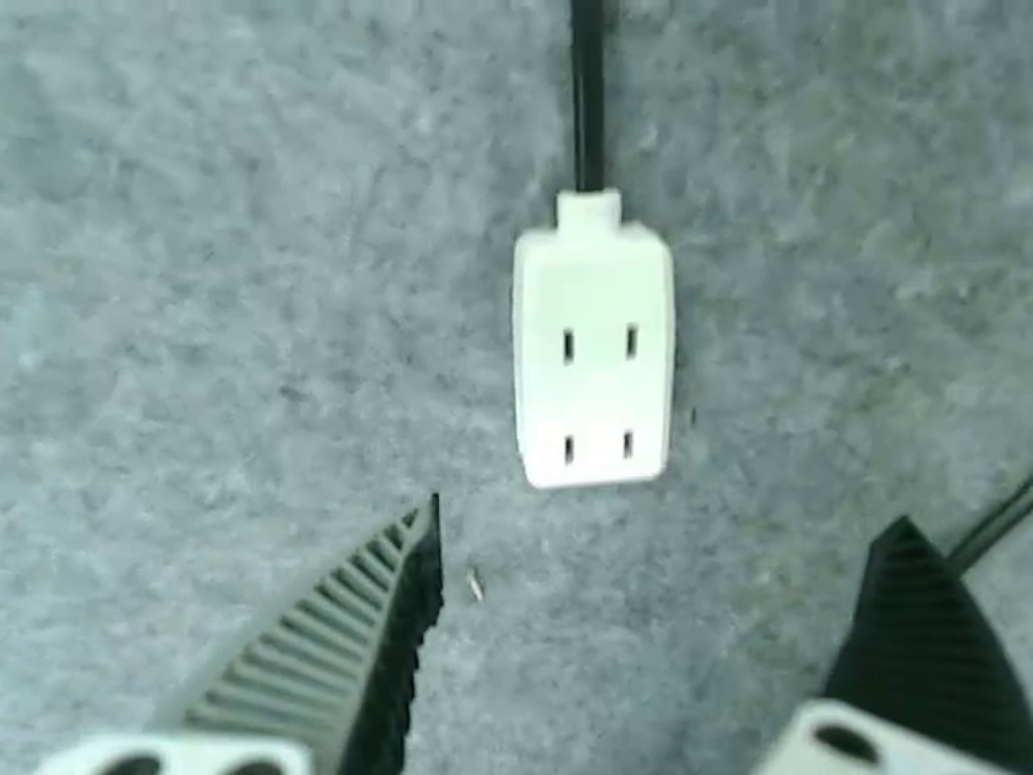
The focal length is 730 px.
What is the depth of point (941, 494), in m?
0.179
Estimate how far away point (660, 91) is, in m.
0.139
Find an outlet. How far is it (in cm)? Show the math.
Pixel: (593, 281)
Opposite edges: (593, 194), (593, 483)
Size in the image = 483 - 194 = 289 px
Physical size ≈ 5.7 cm
Distance from the camera = focal length × physical size / size in the image = 730 × 5.7 / 289 = 14.4 cm
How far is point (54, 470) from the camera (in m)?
0.164
